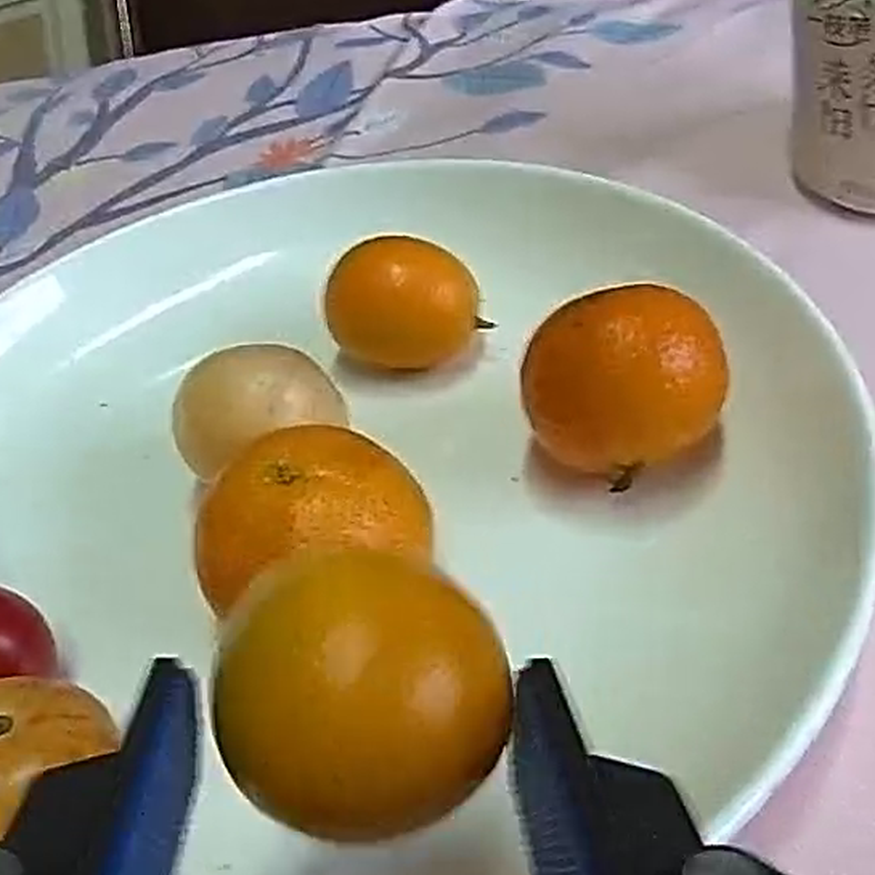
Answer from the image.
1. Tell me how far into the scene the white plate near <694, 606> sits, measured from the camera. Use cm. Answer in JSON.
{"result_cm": 18.9}
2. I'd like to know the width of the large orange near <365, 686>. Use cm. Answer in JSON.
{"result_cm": 3.5}
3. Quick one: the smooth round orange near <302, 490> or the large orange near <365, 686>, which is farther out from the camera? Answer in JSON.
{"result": "smooth round orange"}
